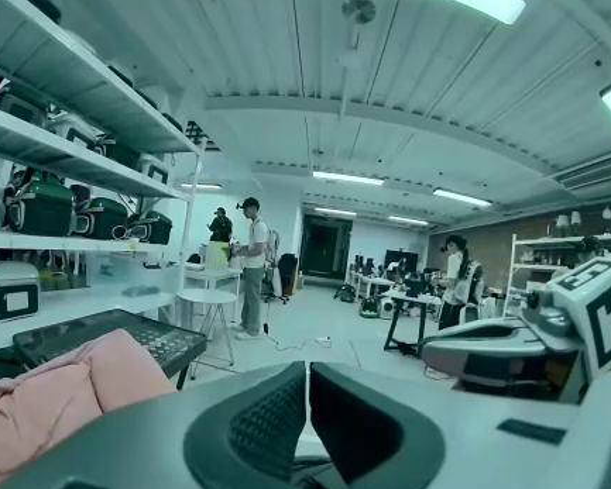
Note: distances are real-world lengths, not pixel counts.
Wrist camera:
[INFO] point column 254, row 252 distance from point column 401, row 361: 2.22 m
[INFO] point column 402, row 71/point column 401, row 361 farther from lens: Point column 401, row 361
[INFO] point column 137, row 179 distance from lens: 1.09 m
